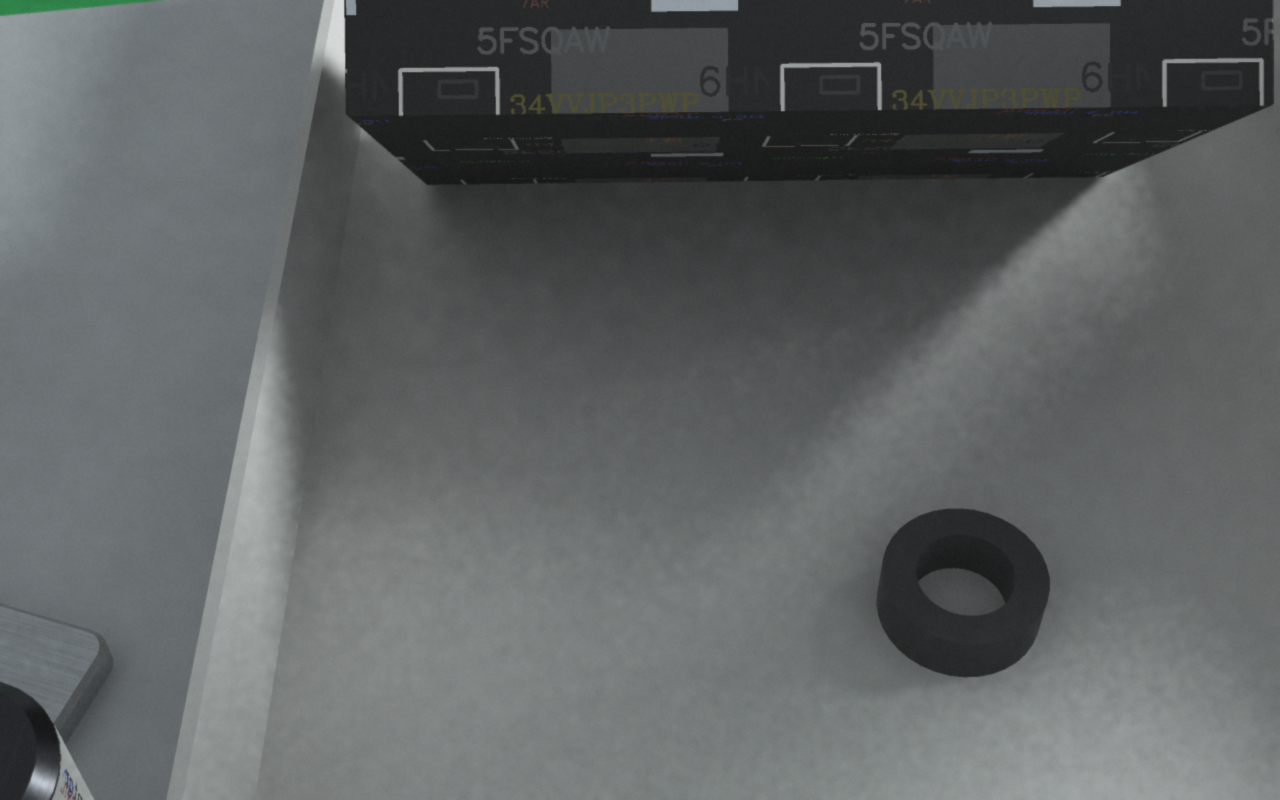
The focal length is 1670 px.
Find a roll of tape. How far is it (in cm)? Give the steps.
Position in the image: (945, 629)
Endpoints: (881, 572), (1043, 613)
Span in the image = sqrt((1043 - 881)^2 + (613 - 572)^2) = 167 px
Physical span: about 5.2 cm
Distance = focal length * physical span / span in the image = 1670 * 5.2 / 167 = 52.0 cm
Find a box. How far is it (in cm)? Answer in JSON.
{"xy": [797, 86], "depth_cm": 50.9}
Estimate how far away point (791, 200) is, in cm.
68.8
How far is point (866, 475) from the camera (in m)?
0.592
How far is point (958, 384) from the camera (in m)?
0.620
